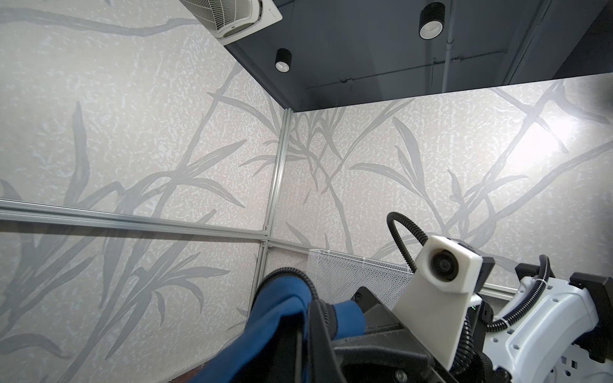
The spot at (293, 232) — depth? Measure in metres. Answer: Approx. 0.901 m
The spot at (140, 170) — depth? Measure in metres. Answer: Approx. 0.529 m
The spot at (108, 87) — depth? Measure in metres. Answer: Approx. 0.465 m
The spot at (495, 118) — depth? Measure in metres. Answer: Approx. 0.656 m
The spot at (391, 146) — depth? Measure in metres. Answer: Approx. 0.784 m
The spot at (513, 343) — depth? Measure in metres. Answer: Approx. 0.244 m
